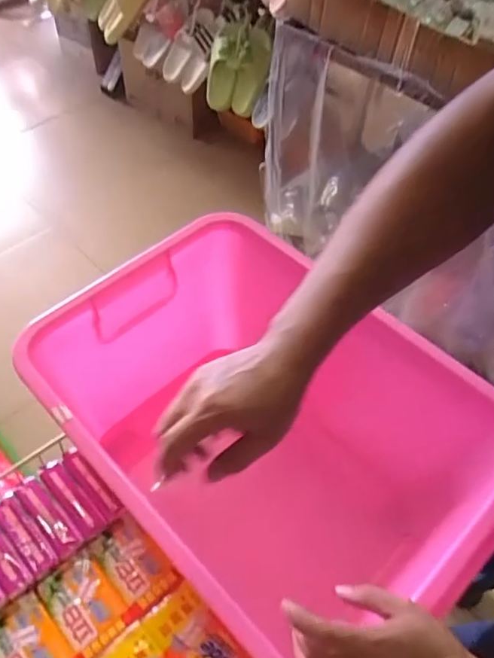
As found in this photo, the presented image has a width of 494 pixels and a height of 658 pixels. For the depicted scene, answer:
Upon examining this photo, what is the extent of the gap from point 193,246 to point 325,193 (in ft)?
2.728

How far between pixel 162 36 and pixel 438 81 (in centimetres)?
129.2

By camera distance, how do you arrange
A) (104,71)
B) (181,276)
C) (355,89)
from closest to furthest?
(181,276)
(355,89)
(104,71)

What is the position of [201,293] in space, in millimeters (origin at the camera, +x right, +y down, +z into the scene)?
(-78, -58, 861)

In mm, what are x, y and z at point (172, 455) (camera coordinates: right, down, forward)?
(-56, 96, 379)

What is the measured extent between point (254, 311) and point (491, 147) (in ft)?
2.043

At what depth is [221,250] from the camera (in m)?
0.801

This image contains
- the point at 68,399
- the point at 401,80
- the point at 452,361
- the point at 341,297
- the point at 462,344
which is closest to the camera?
the point at 341,297

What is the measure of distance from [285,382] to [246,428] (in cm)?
4.6

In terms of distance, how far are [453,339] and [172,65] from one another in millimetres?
1281

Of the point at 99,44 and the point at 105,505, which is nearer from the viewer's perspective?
the point at 105,505

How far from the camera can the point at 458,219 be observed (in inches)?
15.12

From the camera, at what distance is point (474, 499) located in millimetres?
689

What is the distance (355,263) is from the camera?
0.381 m

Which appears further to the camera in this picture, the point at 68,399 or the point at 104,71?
the point at 104,71

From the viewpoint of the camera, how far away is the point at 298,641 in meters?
0.412

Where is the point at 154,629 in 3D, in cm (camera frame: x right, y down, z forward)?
(-10.5, 34.0, 55.9)

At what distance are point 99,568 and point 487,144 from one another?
58.8 centimetres

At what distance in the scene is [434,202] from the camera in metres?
0.371

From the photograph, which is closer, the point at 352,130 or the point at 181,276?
the point at 181,276

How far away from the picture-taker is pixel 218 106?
1.697 m

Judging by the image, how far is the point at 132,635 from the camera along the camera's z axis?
1.814 feet

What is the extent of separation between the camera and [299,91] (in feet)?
4.764
